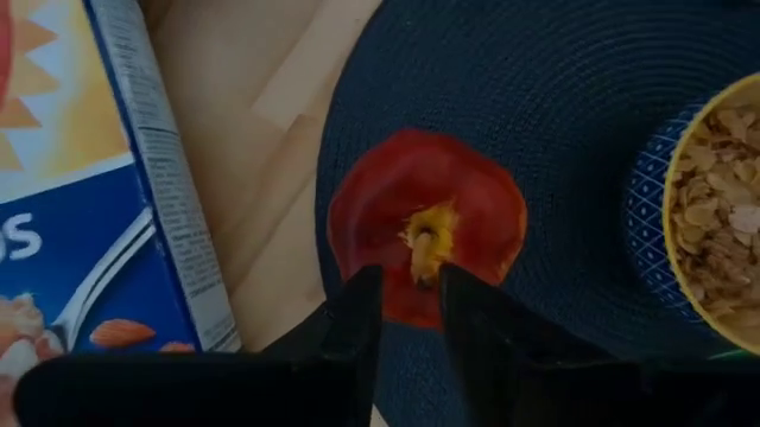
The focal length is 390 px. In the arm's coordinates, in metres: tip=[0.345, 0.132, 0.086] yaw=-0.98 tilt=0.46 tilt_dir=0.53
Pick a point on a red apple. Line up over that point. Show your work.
Red apple: at (428, 225)
Where the gripper would land: (413, 281)
Gap right in the picture ~ 0.004 m
Gap up in the picture ~ 0.017 m
Picture right, in the arm's axes = (cos(yaw), sin(yaw)) = (cos(-0.98), sin(-0.98)) = (0.557, -0.830)
Picture up, in the arm's axes = (-sin(yaw), cos(yaw)) = (0.830, 0.557)
Move = gap right * picture right + gap up * picture up = 0.004 * (0.557, -0.830) + 0.017 * (0.830, 0.557) = (0.016, 0.006) m
Target = tip + move = (0.345, 0.132) + (0.016, 0.006) = (0.361, 0.138) m
Length of the move = sqrt(0.016**2 + 0.006**2) = 0.017 m
Lined up to begin with (within 0.02 m)? 0.017 < 0.02, so yes
